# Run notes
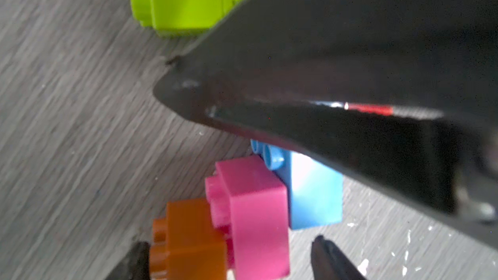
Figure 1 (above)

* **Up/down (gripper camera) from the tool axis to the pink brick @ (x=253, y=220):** up
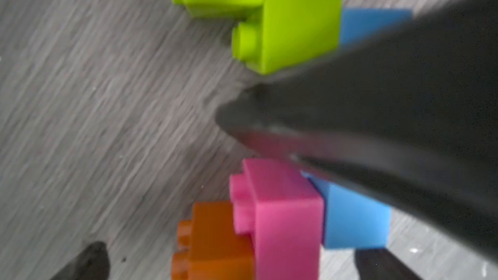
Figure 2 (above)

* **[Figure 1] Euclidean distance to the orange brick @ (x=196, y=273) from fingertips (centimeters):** 1.8
